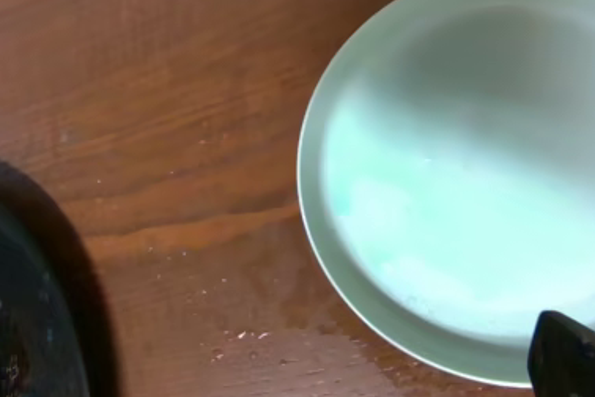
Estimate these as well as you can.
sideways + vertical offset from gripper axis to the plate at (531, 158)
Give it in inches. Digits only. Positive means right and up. 4.9, -0.9
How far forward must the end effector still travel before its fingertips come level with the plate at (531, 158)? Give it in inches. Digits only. 5.9
